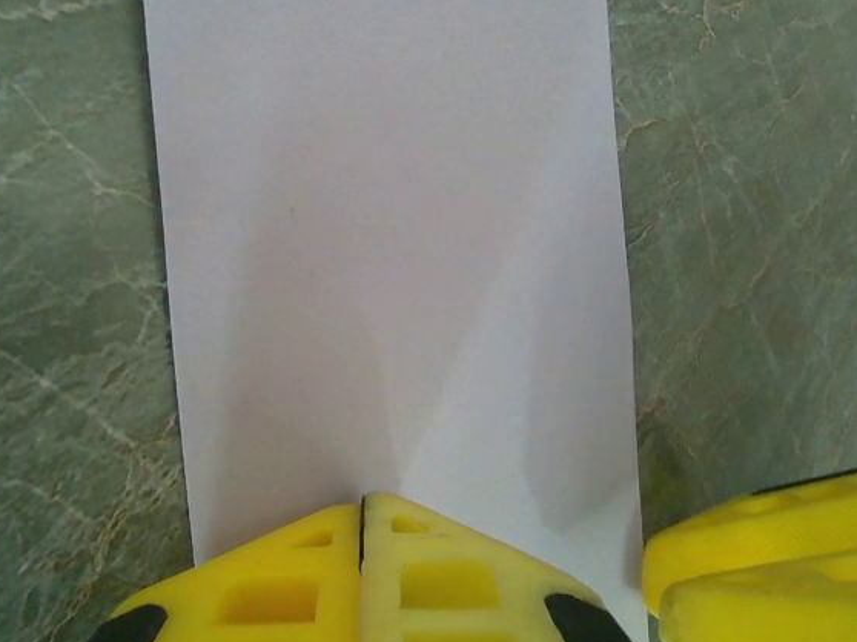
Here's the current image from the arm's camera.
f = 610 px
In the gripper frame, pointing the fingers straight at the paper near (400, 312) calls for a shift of 0.4 cm right and 2.8 cm up.
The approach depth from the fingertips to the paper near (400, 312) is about 1.9 cm.
